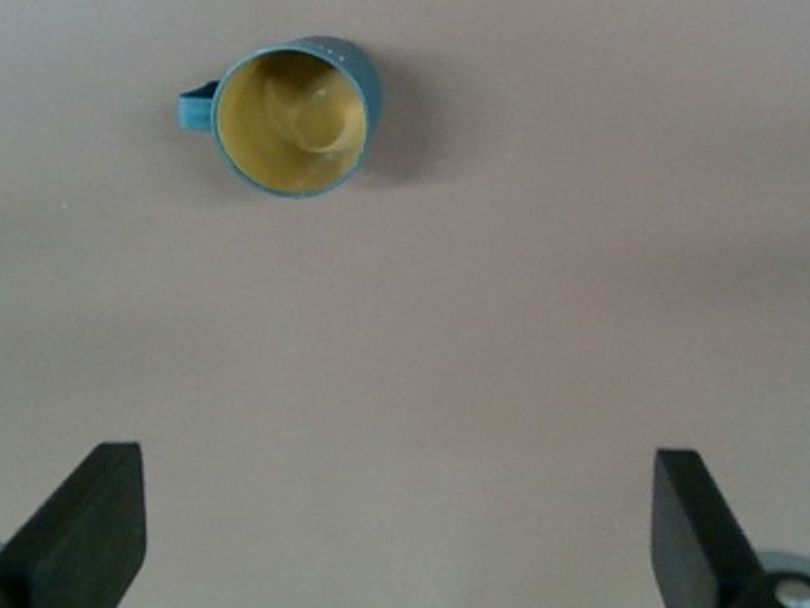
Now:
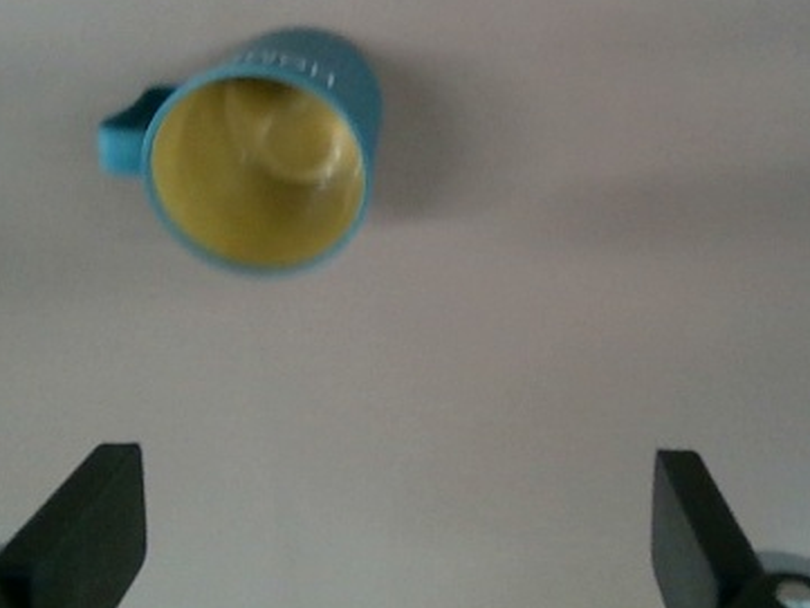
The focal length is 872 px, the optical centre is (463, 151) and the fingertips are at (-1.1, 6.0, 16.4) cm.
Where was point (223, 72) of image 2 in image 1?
[265, 50]
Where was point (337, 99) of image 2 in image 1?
[347, 70]
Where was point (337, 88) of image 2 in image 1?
[346, 64]
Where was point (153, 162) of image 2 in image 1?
[218, 119]
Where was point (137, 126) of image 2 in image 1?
[206, 95]
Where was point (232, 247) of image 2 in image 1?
[270, 182]
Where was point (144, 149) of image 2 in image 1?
[212, 109]
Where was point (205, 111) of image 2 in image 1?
[251, 94]
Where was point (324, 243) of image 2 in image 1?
[338, 176]
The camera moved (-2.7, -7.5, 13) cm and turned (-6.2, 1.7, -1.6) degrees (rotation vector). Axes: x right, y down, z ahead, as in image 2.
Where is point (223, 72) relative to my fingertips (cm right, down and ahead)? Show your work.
Same point in image 1: (265, 50)
Lens distortion: small
Corrected for the turn = (265, 50) rotated by (6.2, -1.7, 1.6) degrees = (238, -54)
Parallax in y = -54 - 72 = -126 px
Pixels from centre = -54 - 151 = -205 px
Depth = (focal length * move down - pixels from centre * move ahead) / parallax = (872 * (-7.5) - (-205) * 13) / (-126) = (-6540 - (-2665)) / (-126) = -3875 / (-126) = 30.8 cm
Right of the camera = (x - centre x) * depth / focal length = (223 - 463) * 30.8 / 872 = -8.5 cm
Down from the camera = (y - centre y) * depth / focal length = (72 - 151) * 30.8 / 872 = -2.8 cm
From the fingertips = (right, down, depth) - fingertips = (-8.5, -2.8, 30.8) - (-1.1, 6.0, 16.4) = (-7.4, -8.8, 14.4) cm
Would closing now pinch that exact spot? no
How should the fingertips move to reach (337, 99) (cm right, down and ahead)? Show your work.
Same point in image 1: (347, 70)
Lens distortion: small
Corrected for the turn = (347, 70) rotated by (6.2, -1.7, 1.6) degrees = (322, -31)
Parallax in y = -31 - 99 = -130 px
Pixels from centre = -31 - 151 = -182 px
Depth = (focal length * move down - pixels from centre * move ahead) / parallax = (872 * (-7.5) - (-182) * 13) / (-130) = (-6540 - (-2366)) / (-130) = -4174 / (-130) = 32.1 cm
Right of the camera = (x - centre x) * depth / focal length = (337 - 463) * 32.1 / 872 = -4.6 cm
Down from the camera = (y - centre y) * depth / focal length = (99 - 151) * 32.1 / 872 = -1.9 cm
From the fingertips = (right, down, depth) - fingertips = (-4.6, -1.9, 32.1) - (-1.1, 6.0, 16.4) = (-3.5, -7.9, 15.7) cm
Would closing now pinch that exact spot? no
